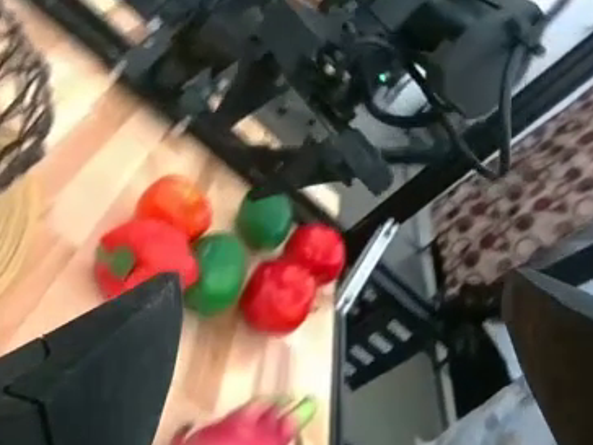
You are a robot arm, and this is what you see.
Query: Checking: how far is the spot at (204, 302) from my camera right now in millimeters?
Result: 515 mm
Query: The spot at (39, 101) from the spot at (414, 178), distance in millimeters?
Result: 525 mm
Query: ok so the spot at (39, 101) and the spot at (92, 75), which one is further away from the camera in this shot
Result: The spot at (92, 75)
Query: Can you measure the spot at (92, 75) to the spot at (487, 263) in millimeters?
Result: 2473 mm
Query: Can you estimate how far the spot at (372, 41) is from the spot at (434, 321) in millimeters?
Result: 658 mm
Query: Which is the more faraway one, the spot at (434, 321) or the spot at (414, 178)?
Result: The spot at (434, 321)
Query: the spot at (372, 41) vs the spot at (487, 263), which is further away
Result: The spot at (487, 263)
